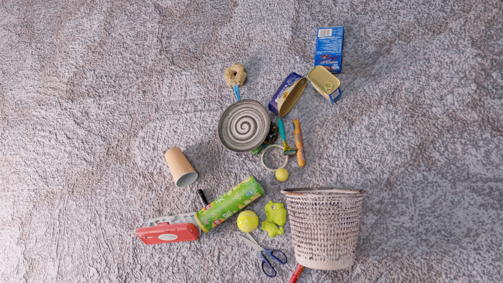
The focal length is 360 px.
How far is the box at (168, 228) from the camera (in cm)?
116.5
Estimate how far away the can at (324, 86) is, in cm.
110.7
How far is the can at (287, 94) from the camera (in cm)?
114.7
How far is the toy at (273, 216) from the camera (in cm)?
107.4
